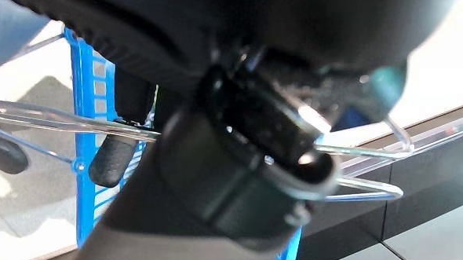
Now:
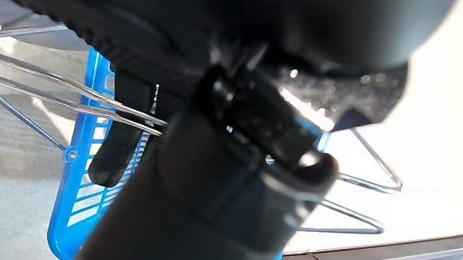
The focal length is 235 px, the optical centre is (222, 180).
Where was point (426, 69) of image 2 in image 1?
out of view
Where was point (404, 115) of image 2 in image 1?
out of view
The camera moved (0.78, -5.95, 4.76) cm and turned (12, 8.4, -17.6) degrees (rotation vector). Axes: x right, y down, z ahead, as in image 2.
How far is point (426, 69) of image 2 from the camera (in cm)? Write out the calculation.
Same point in image 1: out of view, so can't triangulate
Depth: about 64.8 cm
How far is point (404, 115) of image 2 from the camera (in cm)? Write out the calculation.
Same point in image 1: out of view, so can't triangulate
Depth: about 67.4 cm
